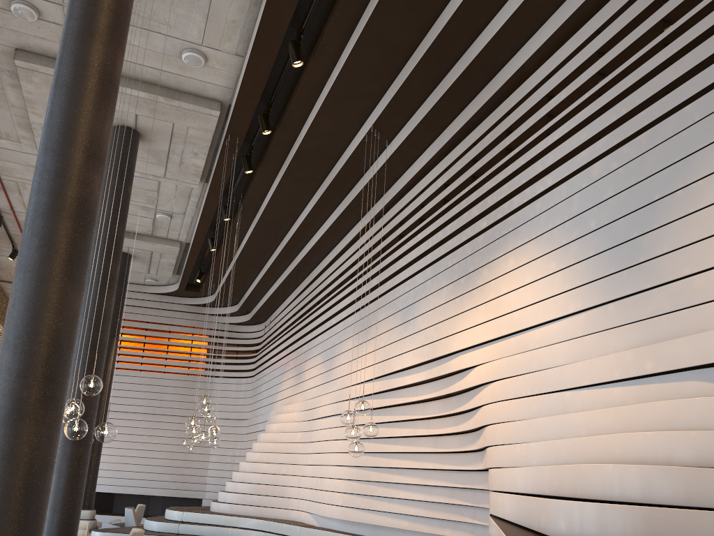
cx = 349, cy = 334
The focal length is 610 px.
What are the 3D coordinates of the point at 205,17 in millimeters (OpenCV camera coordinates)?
(-1483, -3256, 6310)

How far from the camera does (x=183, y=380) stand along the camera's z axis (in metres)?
15.8

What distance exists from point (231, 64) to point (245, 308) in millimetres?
8782

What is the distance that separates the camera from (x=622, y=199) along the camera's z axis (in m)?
4.04

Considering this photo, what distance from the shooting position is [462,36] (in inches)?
219

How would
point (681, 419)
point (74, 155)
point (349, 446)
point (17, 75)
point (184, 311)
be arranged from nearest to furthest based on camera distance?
point (681, 419) → point (74, 155) → point (349, 446) → point (17, 75) → point (184, 311)

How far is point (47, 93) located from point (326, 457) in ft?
19.8

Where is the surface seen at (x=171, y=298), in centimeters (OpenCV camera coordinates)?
(-465, -94, 1600)

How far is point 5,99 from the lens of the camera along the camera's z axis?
315 inches

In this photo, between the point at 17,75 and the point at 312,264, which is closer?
the point at 17,75

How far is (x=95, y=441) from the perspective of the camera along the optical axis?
1224 cm

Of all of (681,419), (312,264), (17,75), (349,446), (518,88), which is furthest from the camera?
(312,264)

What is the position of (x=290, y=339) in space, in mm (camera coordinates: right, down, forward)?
(-1179, 98, 12193)

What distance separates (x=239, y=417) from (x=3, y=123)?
8694 mm

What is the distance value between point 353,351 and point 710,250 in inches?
220

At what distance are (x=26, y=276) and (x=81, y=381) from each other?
1611 millimetres

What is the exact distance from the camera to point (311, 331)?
11.0 m

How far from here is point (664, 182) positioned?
12.2 ft

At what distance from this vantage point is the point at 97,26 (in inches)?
148

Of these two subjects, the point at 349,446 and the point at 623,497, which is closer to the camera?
the point at 623,497

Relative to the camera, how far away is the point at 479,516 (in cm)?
643

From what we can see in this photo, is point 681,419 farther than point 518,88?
No

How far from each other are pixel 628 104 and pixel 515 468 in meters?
2.58
